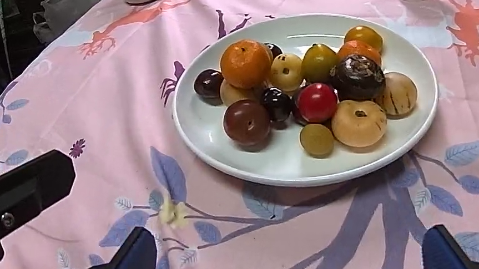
### To set a cup down right next to the red fruit at x=316, y=102, which side of the image should it go on, left or right?
right

### If I pad the canvas so the red fruit at x=316, y=102 ends up centred, which side needs no padding, left or right?
left

